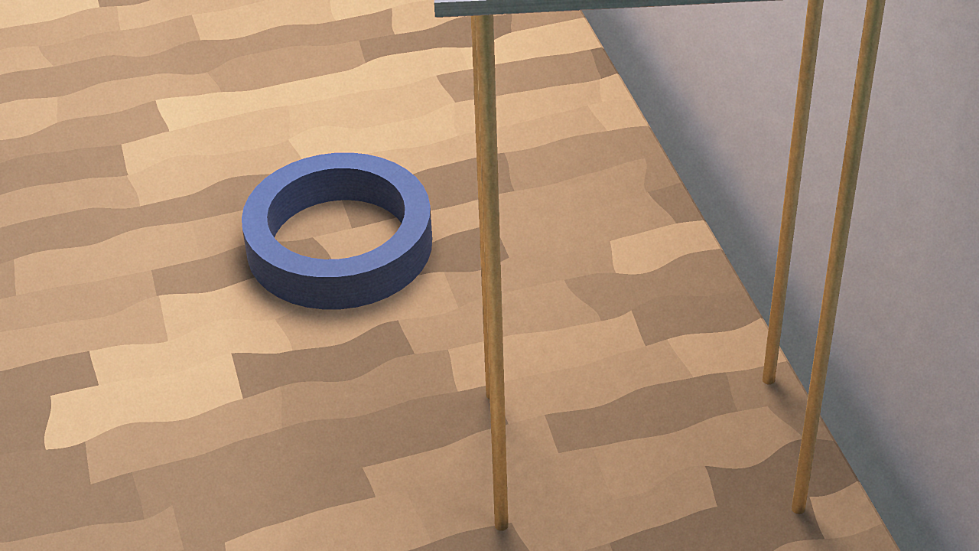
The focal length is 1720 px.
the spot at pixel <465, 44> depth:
110.2 centimeters
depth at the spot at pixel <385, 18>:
112.4 centimeters
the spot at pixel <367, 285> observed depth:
92.2 centimeters
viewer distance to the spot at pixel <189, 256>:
96.2 centimeters
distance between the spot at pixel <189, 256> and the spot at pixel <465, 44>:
24.8 centimeters
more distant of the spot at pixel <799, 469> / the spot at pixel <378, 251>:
the spot at pixel <378, 251>
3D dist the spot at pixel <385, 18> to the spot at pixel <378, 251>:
25.2 centimeters
